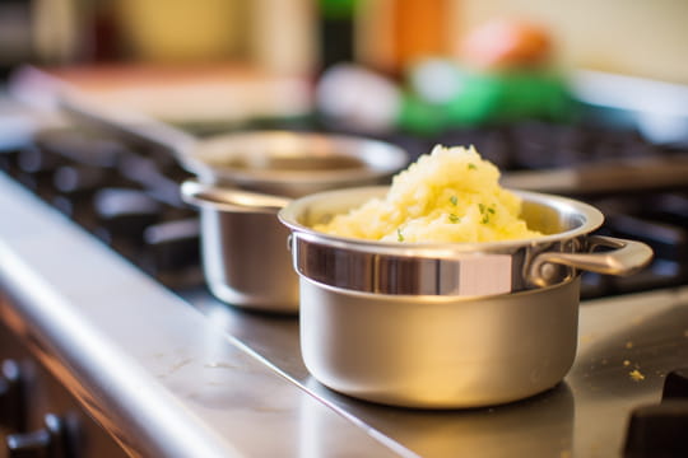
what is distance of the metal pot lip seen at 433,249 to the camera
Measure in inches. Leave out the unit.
23.7

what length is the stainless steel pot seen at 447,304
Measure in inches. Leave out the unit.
6.3

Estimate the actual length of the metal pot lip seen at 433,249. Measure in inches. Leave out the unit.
5.9

